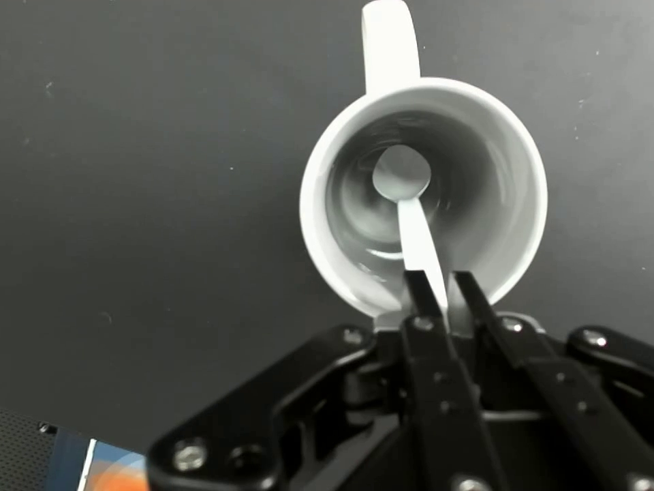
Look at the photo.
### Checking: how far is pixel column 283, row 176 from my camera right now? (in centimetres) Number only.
29.9

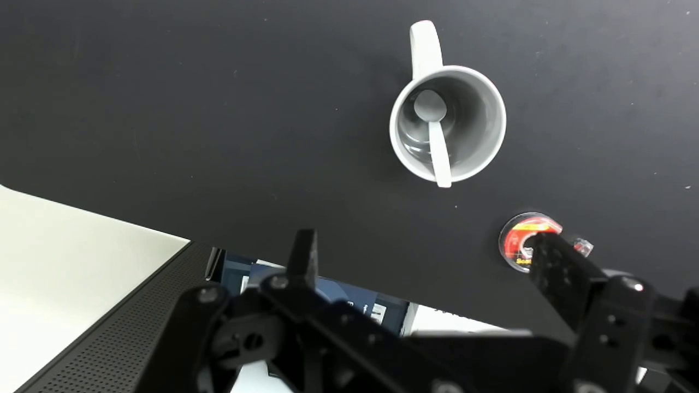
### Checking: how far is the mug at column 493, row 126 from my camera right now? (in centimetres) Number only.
31.1

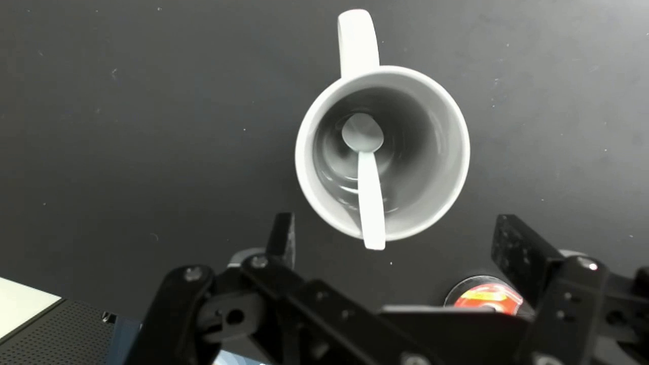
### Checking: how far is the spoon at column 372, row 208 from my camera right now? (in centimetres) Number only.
19.6

